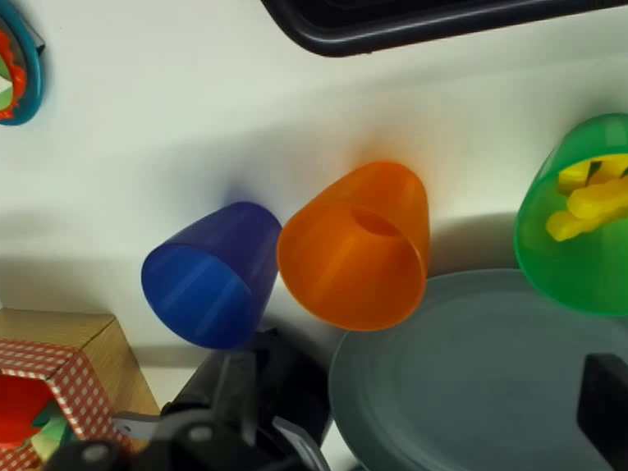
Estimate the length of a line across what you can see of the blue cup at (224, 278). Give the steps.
Actual size ≈ 7.2 cm
Endpoints: (188, 226), (257, 326)
Size in pixels = √((257 - 188)² + (326 - 226)²) = 121 px
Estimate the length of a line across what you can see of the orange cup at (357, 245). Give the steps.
Actual size ≈ 7.9 cm
Endpoints: (277, 245), (429, 245)
Size in pixels = 429 - 277 = 152 px
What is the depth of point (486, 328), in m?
0.398
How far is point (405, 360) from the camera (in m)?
0.435
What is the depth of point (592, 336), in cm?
37.2
